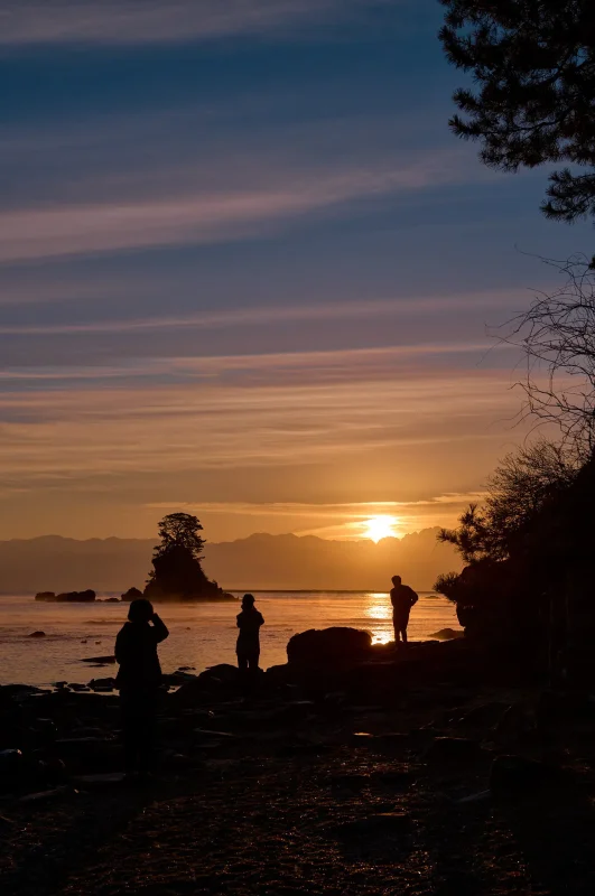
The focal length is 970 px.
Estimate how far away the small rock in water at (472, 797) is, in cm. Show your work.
Edge pixels: (457, 803), (491, 793)
True size ≈ 33.4 cm
Size in pixels = √((491 - 457)² + (803 - 793)²) = 35 px
Distance from the camera = focal length · true size / size in pixels = 970 · 33.4 / 35 = 925.7 cm
